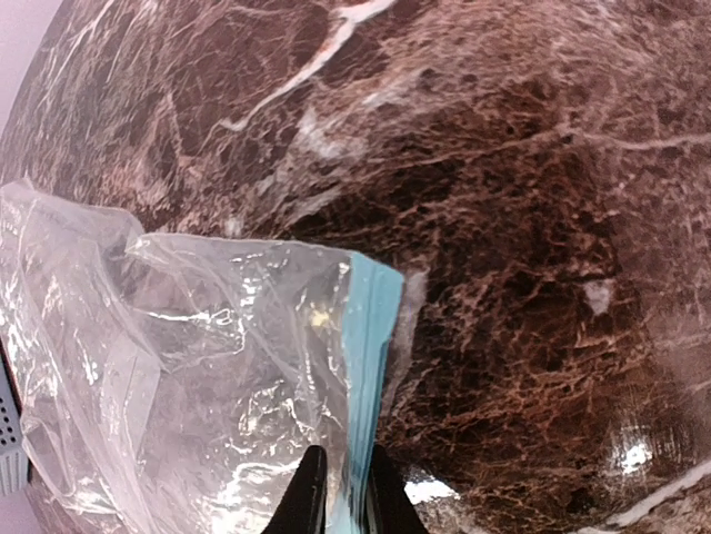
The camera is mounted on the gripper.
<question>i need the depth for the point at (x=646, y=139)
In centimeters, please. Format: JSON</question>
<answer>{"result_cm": 6.5}</answer>
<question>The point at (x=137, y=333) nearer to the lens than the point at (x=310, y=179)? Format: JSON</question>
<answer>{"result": false}</answer>
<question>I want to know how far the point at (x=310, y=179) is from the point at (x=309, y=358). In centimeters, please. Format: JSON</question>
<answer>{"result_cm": 5.2}</answer>
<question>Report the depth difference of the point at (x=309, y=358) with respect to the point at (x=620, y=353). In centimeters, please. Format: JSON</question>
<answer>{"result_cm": 3.8}</answer>
